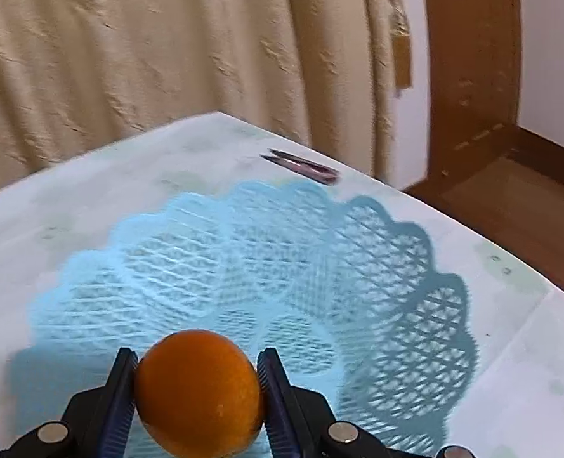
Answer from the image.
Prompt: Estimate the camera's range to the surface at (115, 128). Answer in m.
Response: about 0.644 meters

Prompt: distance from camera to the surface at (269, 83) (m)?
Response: about 0.816 meters

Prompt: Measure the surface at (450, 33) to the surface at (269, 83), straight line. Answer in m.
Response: about 0.965 meters

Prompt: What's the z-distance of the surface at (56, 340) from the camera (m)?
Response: about 0.173 meters

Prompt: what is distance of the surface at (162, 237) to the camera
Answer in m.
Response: about 0.241 meters

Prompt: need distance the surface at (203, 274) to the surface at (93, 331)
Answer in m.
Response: about 0.080 meters

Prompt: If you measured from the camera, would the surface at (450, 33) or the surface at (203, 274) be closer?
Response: the surface at (203, 274)

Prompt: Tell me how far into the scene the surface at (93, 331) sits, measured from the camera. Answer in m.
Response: about 0.196 meters

